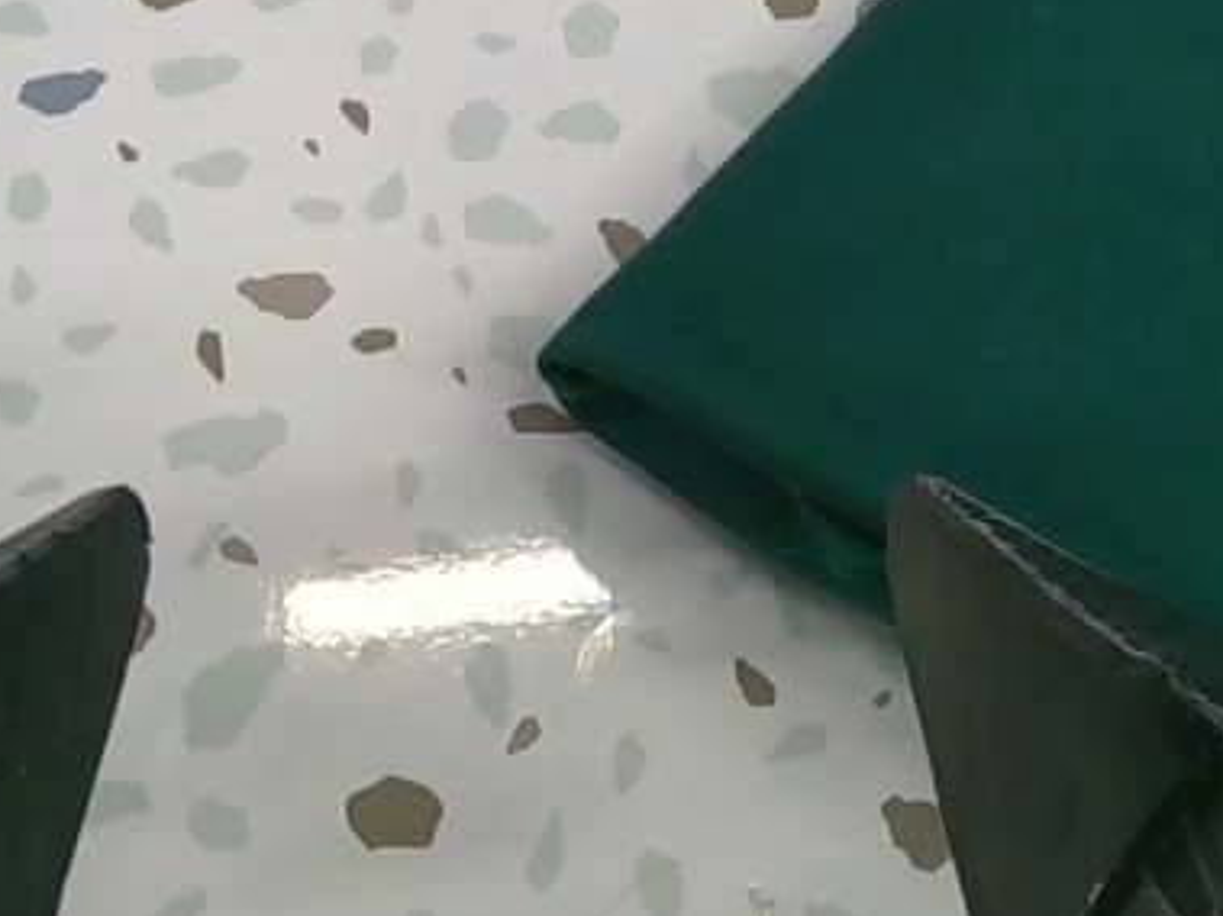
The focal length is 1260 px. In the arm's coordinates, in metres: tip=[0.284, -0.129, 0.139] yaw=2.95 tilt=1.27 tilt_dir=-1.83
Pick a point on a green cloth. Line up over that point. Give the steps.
Green cloth: pixel (1172, 227)
Going straight down, the gripper lands at: (409, 664)
Error right in the image ≈ 0.161 m
Error up in the image ≈ 0.092 m
Image right, in the arm's axes = (cos(yaw), sin(yaw)) = (cos(2.95), sin(2.95)) = (-0.982, 0.190)
Image up, in the arm's axes = (-sin(yaw), cos(yaw)) = (-0.190, -0.982)
Move = error right * image right + error up * image up = 0.161 * (-0.982, 0.190) + 0.092 * (-0.190, -0.982) = (-0.176, -0.060) m
Goal = tip + move = (0.284, -0.129) + (-0.176, -0.060) = (0.108, -0.189) m
Distance to move = sqrt((-0.176)^2 + (-0.060)^2) = 0.186 m
Lined up to begin with (within 0.02 m)? 0.186 >= 0.02, so no
